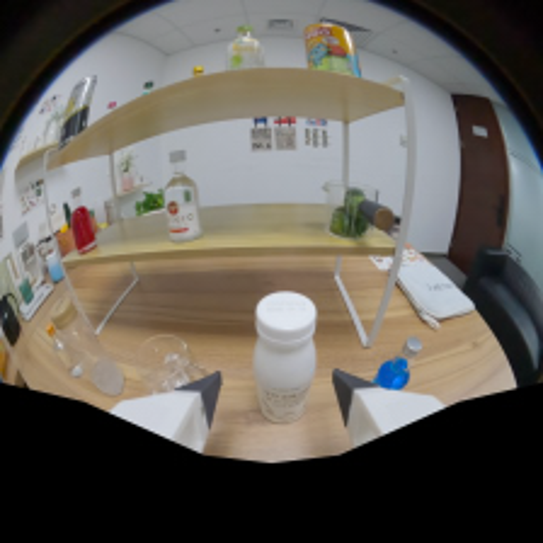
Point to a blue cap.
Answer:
(396, 369)

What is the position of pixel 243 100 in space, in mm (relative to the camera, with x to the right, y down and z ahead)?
(-33, -201, 182)

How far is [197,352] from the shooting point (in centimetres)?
27.8

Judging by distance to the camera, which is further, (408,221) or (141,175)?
(141,175)

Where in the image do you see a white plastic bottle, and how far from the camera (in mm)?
(284, 357), 122 mm

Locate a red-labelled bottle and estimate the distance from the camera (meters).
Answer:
(183,207), 0.192 meters

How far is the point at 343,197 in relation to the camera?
0.191 meters

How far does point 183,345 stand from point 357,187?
0.238 metres

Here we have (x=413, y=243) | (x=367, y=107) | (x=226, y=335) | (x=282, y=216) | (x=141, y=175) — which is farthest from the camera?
(x=413, y=243)

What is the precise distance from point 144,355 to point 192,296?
21.4 cm

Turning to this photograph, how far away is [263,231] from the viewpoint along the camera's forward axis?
0.762 feet

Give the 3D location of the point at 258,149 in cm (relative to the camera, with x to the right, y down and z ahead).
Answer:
(-12.3, -113.6, 170.3)

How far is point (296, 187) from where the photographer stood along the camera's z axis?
1.892m

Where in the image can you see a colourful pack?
(330, 49)

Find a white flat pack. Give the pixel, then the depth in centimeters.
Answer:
(432,292), 34.8 centimeters

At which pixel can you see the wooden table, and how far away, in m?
(219, 304), 0.377 m

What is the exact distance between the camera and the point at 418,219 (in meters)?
2.004

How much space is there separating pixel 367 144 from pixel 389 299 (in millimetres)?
2074

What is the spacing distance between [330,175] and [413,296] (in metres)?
1.796

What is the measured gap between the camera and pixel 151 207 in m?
1.252

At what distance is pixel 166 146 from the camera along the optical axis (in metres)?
1.627

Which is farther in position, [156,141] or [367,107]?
[156,141]

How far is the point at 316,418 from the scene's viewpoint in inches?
7.55
